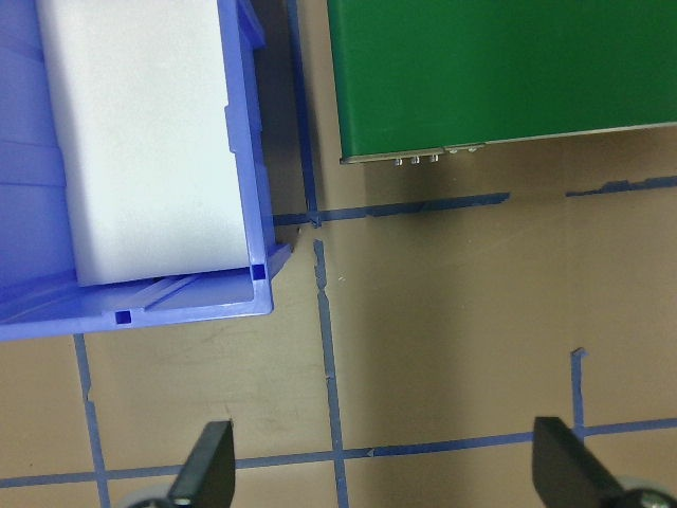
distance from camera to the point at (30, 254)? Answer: That's 38.5 cm.
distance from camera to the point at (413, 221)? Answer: That's 46.0 cm.
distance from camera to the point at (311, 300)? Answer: That's 47.1 cm.
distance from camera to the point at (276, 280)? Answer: That's 47.1 cm.
